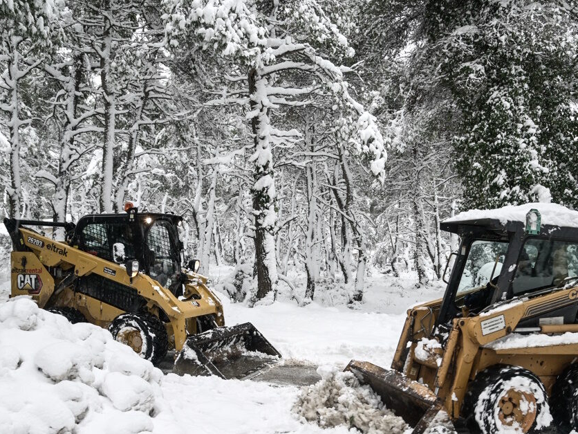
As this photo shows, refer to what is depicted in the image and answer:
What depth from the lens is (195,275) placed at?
824cm

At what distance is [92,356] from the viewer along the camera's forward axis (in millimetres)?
4451

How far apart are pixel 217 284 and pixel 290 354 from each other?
919 cm

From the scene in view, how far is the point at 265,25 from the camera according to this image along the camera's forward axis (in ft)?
36.9

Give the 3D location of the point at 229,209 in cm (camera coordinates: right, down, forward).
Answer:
(-267, -35, 2157)

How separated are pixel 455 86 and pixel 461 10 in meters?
2.12

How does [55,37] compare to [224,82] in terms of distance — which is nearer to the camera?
[55,37]

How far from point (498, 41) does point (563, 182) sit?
4270 mm

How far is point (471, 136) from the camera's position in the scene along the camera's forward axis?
1129 centimetres

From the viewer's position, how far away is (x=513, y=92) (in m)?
10.4

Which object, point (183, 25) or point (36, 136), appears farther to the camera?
point (36, 136)

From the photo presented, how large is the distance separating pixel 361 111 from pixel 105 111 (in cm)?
815

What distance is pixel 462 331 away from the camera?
4.22 meters

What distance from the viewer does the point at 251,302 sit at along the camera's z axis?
43.4 ft

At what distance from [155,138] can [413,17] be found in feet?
36.8

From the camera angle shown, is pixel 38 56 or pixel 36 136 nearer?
pixel 38 56

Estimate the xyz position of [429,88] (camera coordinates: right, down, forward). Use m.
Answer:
(3.90, -3.56, 12.66)

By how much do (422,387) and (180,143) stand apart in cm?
1608

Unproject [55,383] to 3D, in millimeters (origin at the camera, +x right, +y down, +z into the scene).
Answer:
(-1928, 1384, 4023)

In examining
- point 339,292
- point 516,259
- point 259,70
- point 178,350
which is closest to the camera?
point 516,259

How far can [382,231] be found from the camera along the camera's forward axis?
34434 millimetres

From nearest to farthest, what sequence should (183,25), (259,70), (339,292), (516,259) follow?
(516,259) < (183,25) < (259,70) < (339,292)

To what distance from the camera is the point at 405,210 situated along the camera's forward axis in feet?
91.1
